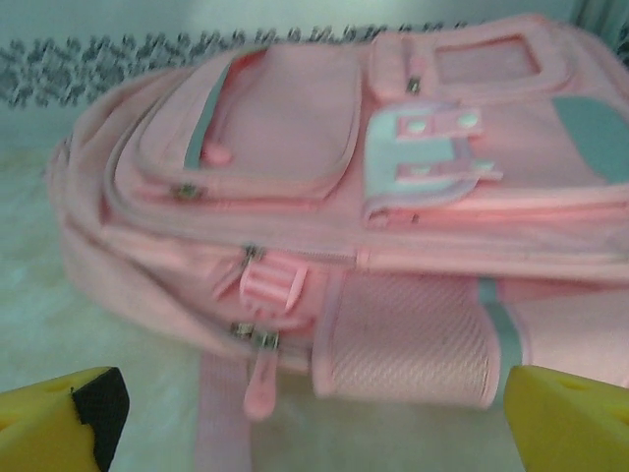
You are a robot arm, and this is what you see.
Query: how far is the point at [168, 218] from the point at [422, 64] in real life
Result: Around 24.3 cm.
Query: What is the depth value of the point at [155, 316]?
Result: Around 21.0 cm.
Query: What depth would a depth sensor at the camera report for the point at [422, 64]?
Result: Around 32.3 cm.
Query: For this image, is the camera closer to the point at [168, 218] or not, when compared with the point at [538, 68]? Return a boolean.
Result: True
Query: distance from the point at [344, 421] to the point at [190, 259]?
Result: Around 12.3 cm.
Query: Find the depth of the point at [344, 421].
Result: Around 18.6 cm.
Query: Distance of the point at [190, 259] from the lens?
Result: Around 22.6 cm.
